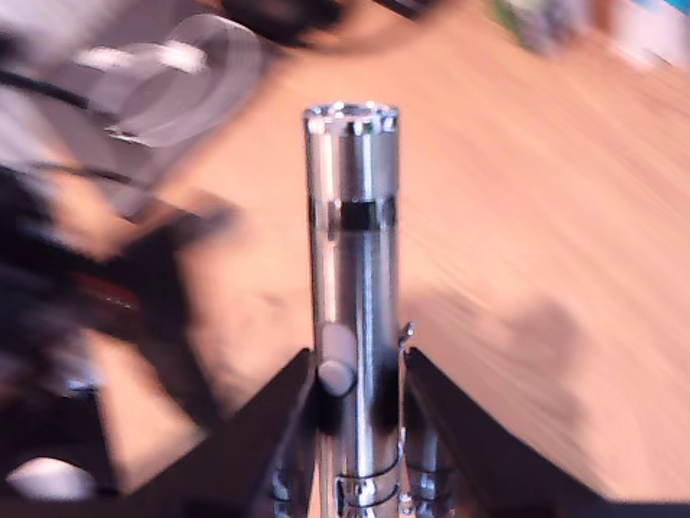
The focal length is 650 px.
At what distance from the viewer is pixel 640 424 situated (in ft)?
1.131

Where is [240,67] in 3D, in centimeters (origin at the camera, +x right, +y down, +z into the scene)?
(-10.4, -19.1, 64.4)

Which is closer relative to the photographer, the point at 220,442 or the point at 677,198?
the point at 220,442

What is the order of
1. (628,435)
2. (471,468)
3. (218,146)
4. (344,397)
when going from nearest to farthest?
1. (471,468)
2. (344,397)
3. (628,435)
4. (218,146)

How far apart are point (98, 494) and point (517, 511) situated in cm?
46.8

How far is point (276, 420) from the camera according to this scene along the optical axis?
0.100 meters

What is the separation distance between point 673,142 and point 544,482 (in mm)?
394

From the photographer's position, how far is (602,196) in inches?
16.45

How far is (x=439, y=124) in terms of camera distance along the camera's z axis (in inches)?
20.07

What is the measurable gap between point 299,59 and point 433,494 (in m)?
0.579

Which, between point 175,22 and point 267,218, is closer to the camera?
point 267,218

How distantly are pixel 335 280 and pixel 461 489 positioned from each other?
0.150ft

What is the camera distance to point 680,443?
0.333m

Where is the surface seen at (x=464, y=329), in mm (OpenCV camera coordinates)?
(75, 44, 415)

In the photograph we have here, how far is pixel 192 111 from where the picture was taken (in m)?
0.642

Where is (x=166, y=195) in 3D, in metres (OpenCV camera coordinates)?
(-0.168, -0.060, 0.616)

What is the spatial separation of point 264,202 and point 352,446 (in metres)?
0.437

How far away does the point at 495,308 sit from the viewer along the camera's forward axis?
1.353ft

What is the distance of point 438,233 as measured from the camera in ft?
1.507

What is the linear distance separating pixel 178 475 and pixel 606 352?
331mm

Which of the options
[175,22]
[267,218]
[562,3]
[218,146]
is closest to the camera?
[562,3]

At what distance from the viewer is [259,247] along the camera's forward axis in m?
0.529

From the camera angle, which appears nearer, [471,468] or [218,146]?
[471,468]
